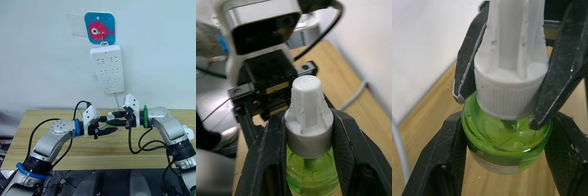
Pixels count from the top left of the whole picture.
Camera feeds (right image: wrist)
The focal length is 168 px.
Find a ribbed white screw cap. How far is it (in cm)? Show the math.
Position in the image: (512, 94)
Edges: (474, 59), (548, 59)
Span in pixels = 548 - 474 = 74 px
Real span ≈ 2.4 cm
Depth = focal length · real span / span in pixels = 168 · 2.4 / 74 = 5.4 cm
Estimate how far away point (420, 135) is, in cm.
25.0
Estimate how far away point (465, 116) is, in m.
0.072
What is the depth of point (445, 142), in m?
0.063
